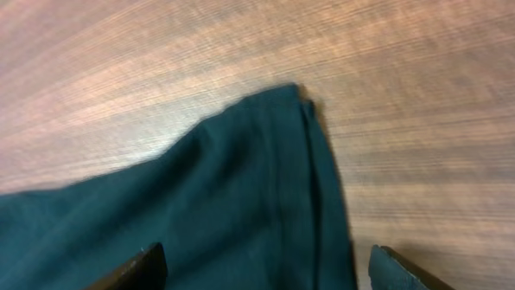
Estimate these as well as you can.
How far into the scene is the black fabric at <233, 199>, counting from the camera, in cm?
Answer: 14 cm
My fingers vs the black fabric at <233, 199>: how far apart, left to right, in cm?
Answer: Left by 2 cm
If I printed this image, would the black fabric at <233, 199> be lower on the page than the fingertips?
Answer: No
